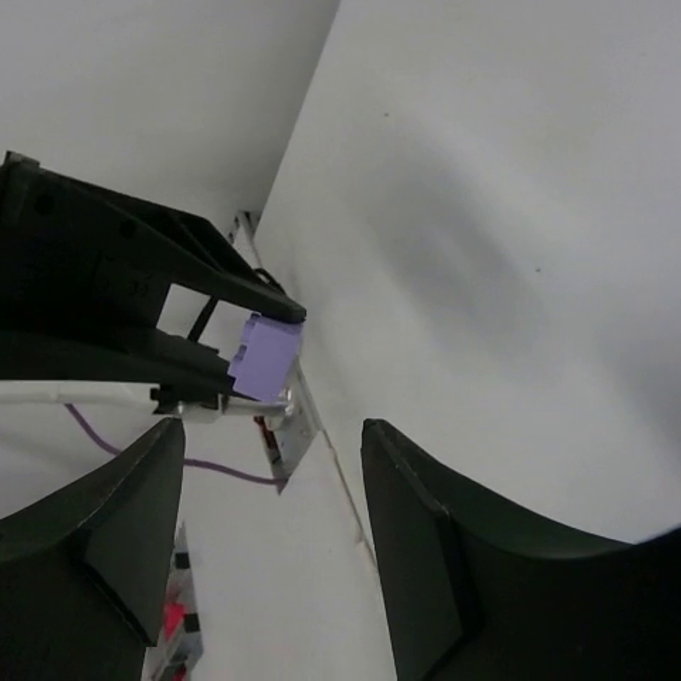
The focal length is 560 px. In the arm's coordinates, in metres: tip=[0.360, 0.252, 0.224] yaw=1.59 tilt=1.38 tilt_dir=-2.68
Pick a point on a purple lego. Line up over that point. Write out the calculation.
Purple lego: pixel (270, 344)
Where the gripper would land: right of the image
Error right in the image: about -0.063 m
Error up in the image: about 0.040 m
Image right, in the arm's axes = (cos(yaw), sin(yaw)) = (cos(1.59), sin(1.59)) = (-0.019, 1.000)
Image up, in the arm's axes = (-sin(yaw), cos(yaw)) = (-1.000, -0.019)
Move = error right * image right + error up * image up = -0.063 * (-0.019, 1.000) + 0.040 * (-1.000, -0.019) = (-0.039, -0.064) m
Target = tip + move = (0.360, 0.252) + (-0.039, -0.064) = (0.321, 0.188) m
Distance to move = sqrt((-0.039)^2 + (-0.064)^2) = 0.075 m
Lined up before moving (within 0.02 m)? 0.075 >= 0.02, so no
